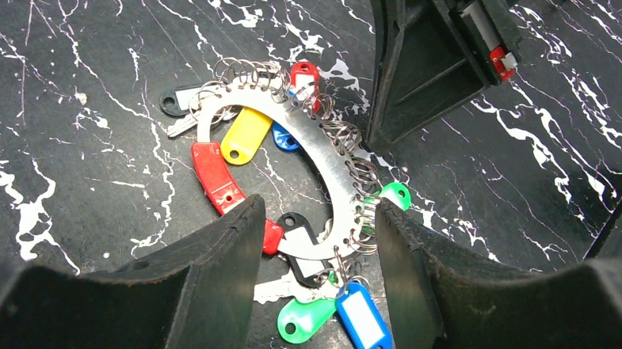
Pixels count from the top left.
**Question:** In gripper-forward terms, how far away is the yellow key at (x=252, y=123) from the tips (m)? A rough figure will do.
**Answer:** 0.08 metres

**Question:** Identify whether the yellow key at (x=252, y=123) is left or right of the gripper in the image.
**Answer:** left

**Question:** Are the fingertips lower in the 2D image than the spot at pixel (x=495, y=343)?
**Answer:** no

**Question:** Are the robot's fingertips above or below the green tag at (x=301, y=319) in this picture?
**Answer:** above

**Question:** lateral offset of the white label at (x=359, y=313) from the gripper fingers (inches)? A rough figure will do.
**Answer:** 1 inch right

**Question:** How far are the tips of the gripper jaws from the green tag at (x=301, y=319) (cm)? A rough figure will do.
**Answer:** 8 centimetres

